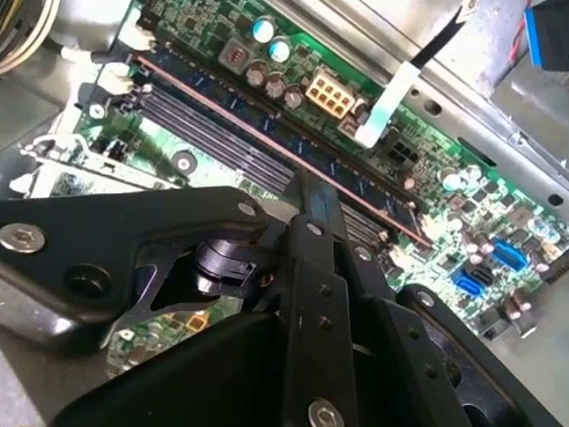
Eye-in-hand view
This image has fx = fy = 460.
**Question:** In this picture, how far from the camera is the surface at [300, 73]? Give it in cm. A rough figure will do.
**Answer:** approximately 19cm

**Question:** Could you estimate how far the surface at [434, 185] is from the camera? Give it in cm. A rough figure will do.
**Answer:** approximately 22cm

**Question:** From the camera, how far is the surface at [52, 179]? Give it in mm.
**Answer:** approximately 197mm

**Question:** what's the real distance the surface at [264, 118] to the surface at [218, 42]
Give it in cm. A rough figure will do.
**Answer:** approximately 4cm

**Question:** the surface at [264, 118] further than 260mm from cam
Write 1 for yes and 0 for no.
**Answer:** 0

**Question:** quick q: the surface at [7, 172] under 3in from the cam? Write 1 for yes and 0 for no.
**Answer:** 0

